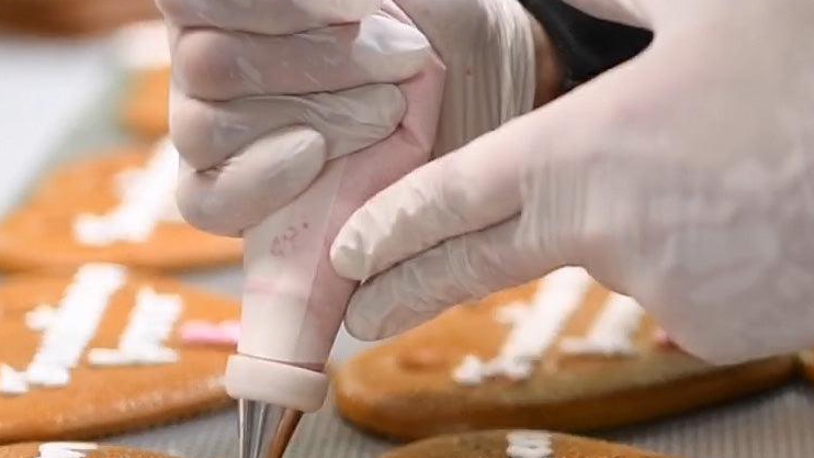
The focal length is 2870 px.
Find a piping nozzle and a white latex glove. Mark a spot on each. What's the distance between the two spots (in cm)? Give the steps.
Piping nozzle: pixel (268, 416), depth ≈ 84.4 cm
White latex glove: pixel (316, 45), depth ≈ 85.4 cm
Difference in the image plane ≈ 11.1 cm
Depth difference = 85.4 - 84.4 = 1.0 cm
Straight-line distance = sqrt(difference in the image plane^2 + depth difference^2) = sqrt(11.1^2 + 1.0^2) = 11.1 cm
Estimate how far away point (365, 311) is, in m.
0.86
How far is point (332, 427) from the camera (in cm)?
95.0
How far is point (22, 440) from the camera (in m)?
0.92
